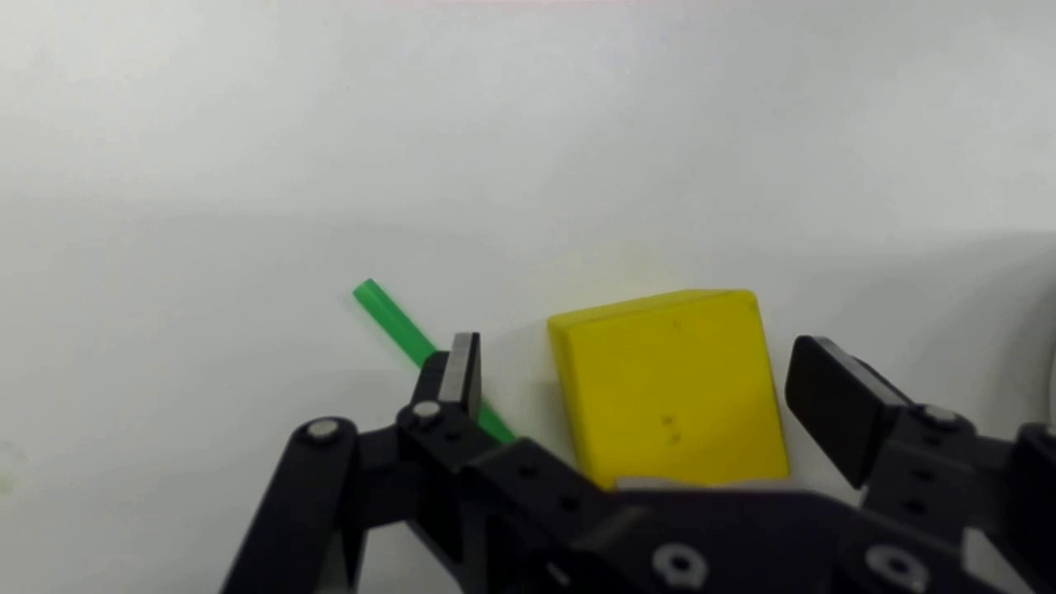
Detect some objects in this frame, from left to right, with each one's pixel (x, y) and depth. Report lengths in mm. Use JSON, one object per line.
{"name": "green plastic straw", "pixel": [369, 294], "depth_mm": 198}
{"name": "yellow cube", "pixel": [679, 386], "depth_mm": 154}

